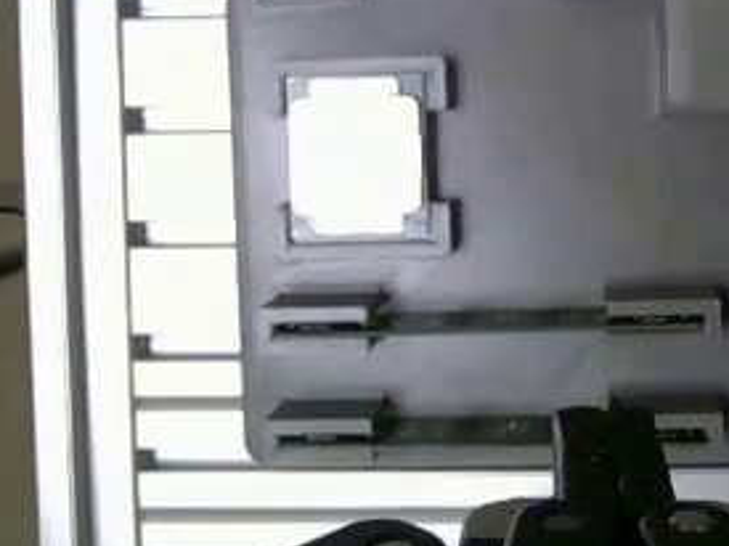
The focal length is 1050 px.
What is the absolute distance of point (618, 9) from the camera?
1.061ft

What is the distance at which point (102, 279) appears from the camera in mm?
383

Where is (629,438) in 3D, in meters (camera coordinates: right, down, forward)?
(0.036, 0.023, 0.143)

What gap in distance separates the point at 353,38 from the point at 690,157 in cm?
11.7

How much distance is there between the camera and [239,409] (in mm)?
380

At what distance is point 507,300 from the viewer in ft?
1.134

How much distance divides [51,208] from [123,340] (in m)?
0.052

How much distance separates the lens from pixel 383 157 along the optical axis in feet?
1.094

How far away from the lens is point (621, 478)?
12.9 cm

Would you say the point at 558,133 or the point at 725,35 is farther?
the point at 558,133

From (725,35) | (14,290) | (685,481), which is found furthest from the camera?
(14,290)

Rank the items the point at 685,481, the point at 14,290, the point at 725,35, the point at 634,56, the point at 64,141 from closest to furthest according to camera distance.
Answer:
the point at 725,35, the point at 634,56, the point at 685,481, the point at 64,141, the point at 14,290

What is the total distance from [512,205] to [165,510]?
0.544ft

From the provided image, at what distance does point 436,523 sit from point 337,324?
0.083 metres

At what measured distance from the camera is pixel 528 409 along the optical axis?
1.144 ft

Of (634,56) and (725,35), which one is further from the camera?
(634,56)

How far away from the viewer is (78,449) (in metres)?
0.395

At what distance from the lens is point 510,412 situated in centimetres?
35.0

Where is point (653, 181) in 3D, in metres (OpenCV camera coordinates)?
(0.093, -0.029, 0.329)

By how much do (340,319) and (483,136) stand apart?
74mm

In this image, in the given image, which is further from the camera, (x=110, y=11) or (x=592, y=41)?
(x=110, y=11)

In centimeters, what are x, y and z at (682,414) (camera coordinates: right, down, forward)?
(9.9, 4.4, 32.1)

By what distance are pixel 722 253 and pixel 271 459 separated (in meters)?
0.158
